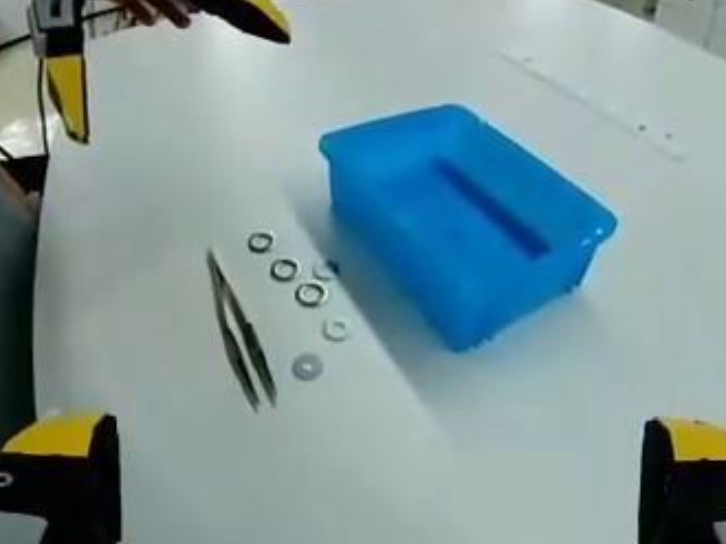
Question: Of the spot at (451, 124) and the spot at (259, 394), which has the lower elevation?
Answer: The spot at (259, 394)

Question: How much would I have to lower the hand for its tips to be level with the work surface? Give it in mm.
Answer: 83mm

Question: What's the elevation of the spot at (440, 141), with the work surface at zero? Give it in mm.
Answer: 23mm

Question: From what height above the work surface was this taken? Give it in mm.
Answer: 211mm

